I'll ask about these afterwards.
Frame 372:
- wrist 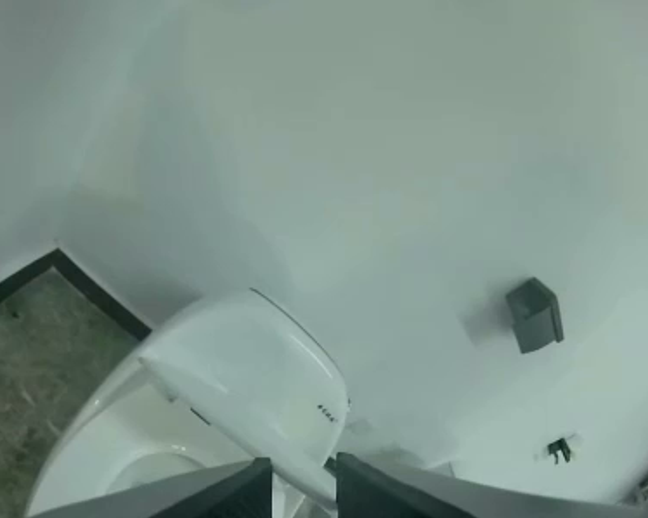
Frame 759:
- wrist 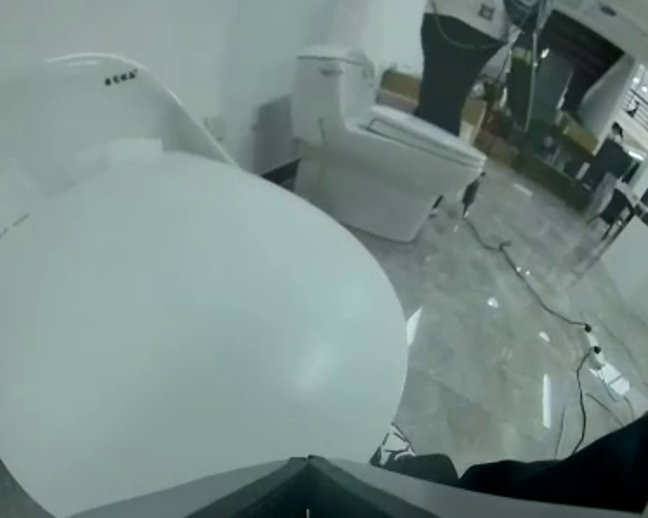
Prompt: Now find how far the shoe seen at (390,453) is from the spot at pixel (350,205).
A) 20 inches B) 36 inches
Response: B

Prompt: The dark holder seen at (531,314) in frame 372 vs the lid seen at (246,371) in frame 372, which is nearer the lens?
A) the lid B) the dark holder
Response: A

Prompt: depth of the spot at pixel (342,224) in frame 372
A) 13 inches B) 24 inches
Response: B

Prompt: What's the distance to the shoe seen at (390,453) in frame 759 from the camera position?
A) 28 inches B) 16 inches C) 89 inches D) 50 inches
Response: B

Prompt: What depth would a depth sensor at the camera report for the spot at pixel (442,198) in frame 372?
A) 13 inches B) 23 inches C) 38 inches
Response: B

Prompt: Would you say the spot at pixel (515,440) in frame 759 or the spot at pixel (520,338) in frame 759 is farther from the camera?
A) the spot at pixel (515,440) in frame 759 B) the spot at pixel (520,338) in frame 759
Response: B

